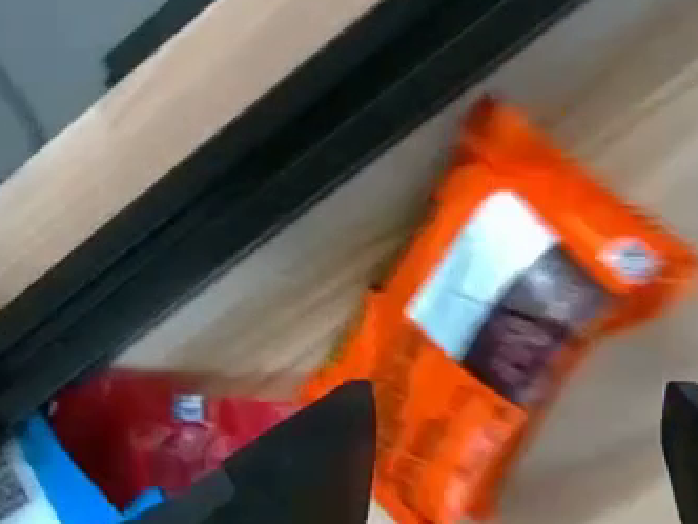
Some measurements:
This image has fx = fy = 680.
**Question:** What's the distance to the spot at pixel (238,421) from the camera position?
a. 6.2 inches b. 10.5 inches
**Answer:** a.

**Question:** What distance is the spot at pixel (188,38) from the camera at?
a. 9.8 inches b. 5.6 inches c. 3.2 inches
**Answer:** b.

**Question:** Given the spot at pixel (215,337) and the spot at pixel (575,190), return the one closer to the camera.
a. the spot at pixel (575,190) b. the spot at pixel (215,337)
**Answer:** a.

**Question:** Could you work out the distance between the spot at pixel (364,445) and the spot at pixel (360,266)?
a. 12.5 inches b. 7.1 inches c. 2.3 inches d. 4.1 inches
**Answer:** c.

